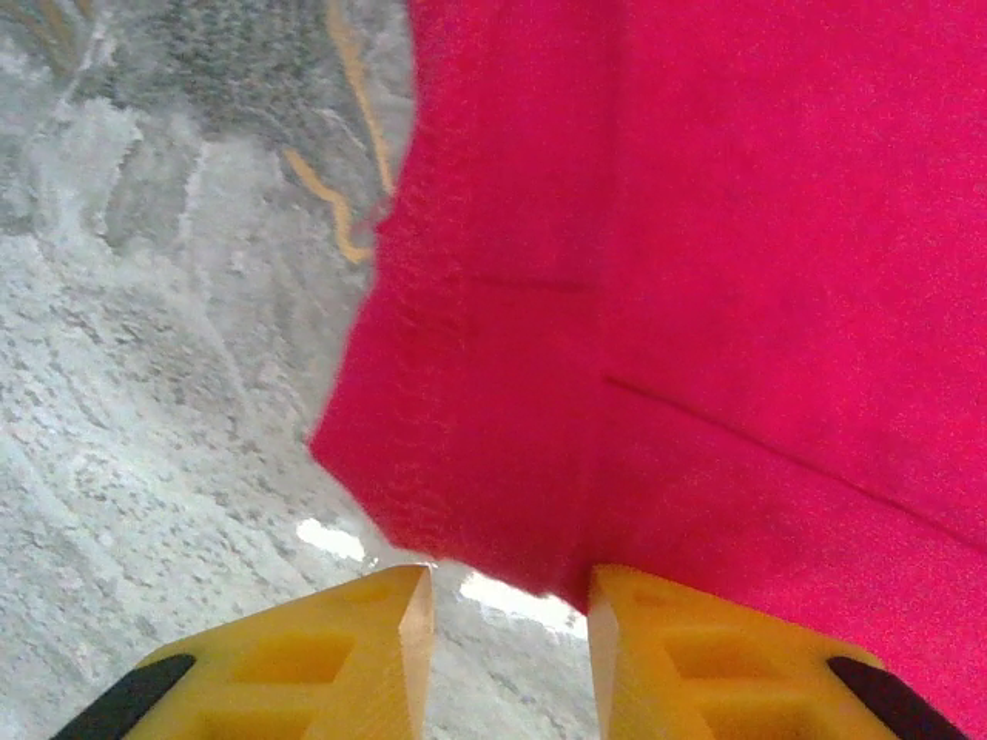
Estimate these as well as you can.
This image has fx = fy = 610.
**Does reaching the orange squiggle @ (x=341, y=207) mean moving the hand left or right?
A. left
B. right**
A

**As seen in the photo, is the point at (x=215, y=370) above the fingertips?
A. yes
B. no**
A

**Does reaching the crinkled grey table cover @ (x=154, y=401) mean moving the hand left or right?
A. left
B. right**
A

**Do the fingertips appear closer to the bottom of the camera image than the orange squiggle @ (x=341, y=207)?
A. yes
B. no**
A

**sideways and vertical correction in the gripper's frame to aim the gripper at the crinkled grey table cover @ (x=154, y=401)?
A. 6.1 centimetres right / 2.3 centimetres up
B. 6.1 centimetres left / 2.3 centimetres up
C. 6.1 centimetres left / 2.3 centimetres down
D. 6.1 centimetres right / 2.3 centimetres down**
B

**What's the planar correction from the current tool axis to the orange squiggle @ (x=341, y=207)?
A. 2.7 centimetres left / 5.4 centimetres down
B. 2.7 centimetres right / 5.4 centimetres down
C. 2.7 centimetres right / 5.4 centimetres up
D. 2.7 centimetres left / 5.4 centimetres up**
D

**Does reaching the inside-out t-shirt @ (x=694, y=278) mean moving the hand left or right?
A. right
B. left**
A

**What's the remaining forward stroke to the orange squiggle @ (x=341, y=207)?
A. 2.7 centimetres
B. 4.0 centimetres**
A

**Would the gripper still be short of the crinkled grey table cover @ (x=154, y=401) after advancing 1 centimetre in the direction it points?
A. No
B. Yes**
B

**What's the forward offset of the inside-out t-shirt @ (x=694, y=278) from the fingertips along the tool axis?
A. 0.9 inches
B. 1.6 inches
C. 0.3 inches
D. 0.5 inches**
A

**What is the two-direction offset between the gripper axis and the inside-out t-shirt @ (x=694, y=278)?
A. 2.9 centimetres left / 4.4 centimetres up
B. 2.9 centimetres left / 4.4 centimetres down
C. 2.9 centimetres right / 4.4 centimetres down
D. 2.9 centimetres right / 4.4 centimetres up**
D

